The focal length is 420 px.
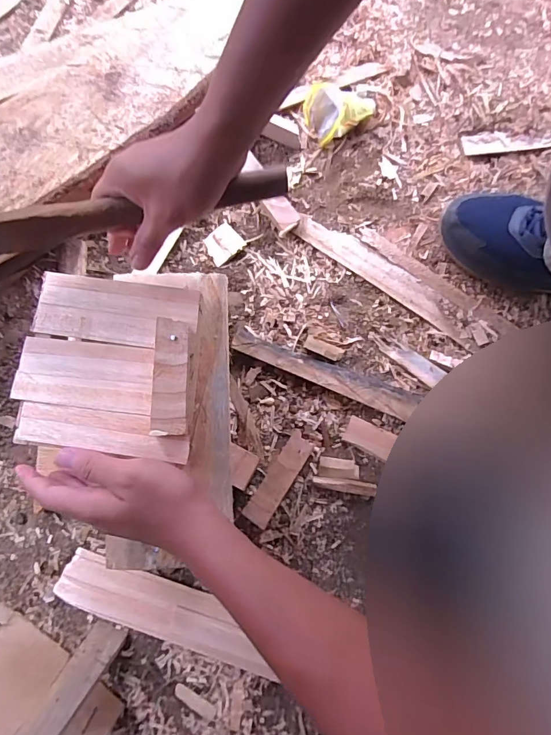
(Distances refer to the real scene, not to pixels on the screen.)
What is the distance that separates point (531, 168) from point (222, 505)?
57.6 centimetres

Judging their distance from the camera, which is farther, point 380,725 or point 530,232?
point 530,232

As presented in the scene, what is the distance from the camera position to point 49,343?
36.5cm

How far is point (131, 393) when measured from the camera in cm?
36.3

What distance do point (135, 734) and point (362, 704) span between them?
34.1cm

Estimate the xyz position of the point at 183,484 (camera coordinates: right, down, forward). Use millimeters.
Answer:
(-69, 85, 314)

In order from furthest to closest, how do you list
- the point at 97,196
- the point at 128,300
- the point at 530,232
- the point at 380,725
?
the point at 530,232 > the point at 128,300 > the point at 97,196 > the point at 380,725

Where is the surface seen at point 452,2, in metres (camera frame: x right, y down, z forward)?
(0.263, -0.544, 0.597)

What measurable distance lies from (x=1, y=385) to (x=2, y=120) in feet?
1.02

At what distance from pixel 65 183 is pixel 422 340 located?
0.47m

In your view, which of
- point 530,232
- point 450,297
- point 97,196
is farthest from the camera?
point 450,297

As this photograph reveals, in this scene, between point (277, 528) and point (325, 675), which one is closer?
point (325, 675)

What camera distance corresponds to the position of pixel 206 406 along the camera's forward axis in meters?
0.40

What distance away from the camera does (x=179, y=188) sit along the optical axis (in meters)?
0.29

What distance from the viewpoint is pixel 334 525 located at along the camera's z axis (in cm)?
50.4

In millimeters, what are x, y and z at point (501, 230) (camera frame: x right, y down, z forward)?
(264, -163, 498)

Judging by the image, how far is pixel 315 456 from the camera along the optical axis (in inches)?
20.22

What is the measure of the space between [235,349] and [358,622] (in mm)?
306

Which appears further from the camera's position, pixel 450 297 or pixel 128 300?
pixel 450 297

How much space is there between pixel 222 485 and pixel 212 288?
0.19m

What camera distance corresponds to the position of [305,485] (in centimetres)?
50.8

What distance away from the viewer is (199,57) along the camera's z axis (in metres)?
0.52

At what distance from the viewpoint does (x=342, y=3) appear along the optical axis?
22.5 centimetres
